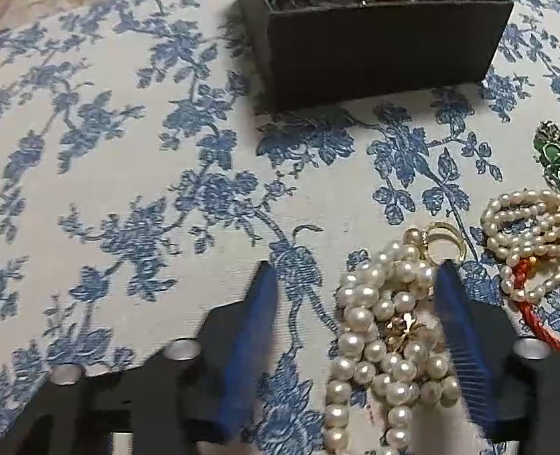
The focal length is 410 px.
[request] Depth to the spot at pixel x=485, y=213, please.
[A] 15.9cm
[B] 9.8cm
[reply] A
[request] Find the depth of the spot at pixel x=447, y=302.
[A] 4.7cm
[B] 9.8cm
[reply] B
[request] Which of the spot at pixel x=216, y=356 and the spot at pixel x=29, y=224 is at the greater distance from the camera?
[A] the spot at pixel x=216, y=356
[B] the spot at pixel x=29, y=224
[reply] B
